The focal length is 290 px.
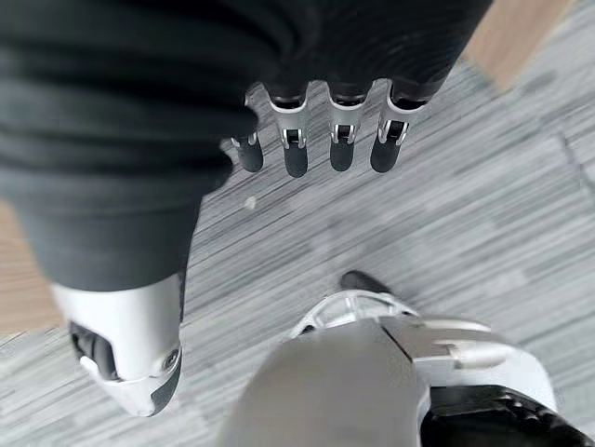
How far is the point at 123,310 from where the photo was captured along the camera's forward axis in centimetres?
6.7

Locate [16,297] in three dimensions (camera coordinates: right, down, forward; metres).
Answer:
(-0.502, 0.113, 0.556)

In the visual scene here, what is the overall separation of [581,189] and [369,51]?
71.7 centimetres

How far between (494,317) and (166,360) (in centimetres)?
65.6

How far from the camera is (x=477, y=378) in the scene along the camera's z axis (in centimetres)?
16.2

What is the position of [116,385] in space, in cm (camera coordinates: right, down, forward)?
(-5.1, 4.6, 9.2)

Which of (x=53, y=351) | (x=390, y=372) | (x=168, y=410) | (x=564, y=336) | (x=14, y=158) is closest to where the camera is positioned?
(x=14, y=158)

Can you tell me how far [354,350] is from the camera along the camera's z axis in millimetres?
160

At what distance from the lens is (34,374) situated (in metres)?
0.79

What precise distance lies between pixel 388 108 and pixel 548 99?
648 millimetres

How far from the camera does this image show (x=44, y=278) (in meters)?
0.61

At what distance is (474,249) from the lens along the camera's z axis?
0.57 m

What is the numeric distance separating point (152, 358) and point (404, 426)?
0.09m

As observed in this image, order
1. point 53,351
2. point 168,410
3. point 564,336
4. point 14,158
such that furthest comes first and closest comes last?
1. point 53,351
2. point 168,410
3. point 564,336
4. point 14,158

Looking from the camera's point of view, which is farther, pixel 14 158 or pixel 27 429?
pixel 27 429

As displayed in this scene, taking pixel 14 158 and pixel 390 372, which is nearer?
pixel 14 158

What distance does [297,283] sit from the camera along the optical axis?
0.65 meters

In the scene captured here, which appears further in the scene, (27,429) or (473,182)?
(27,429)

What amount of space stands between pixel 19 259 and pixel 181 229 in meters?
0.70

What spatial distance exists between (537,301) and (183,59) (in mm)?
725

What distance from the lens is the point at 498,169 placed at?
566mm

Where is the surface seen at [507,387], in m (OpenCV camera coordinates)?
(0.120, 0.080, 0.155)

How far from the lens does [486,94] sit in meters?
0.57
